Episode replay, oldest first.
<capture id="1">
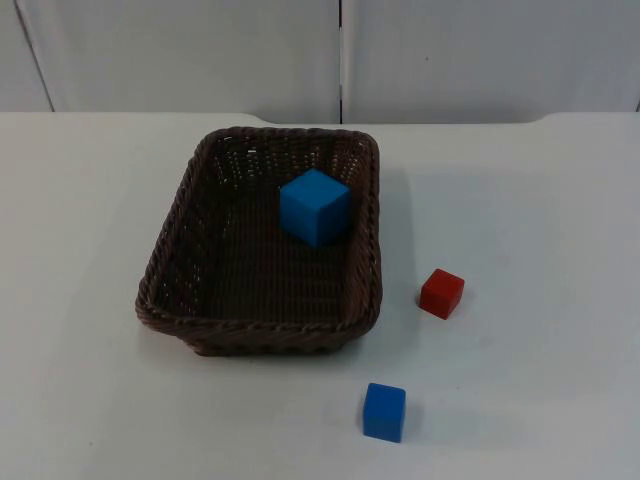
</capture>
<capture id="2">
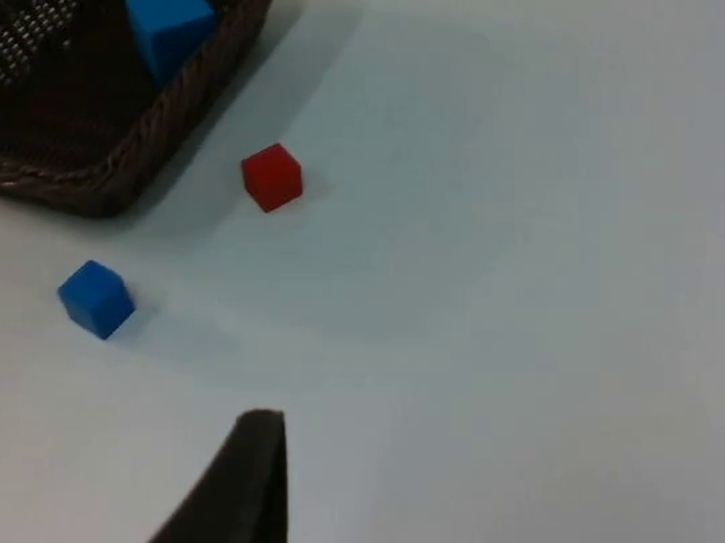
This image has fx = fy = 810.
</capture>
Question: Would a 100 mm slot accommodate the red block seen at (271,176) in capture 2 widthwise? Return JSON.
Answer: {"result": true}

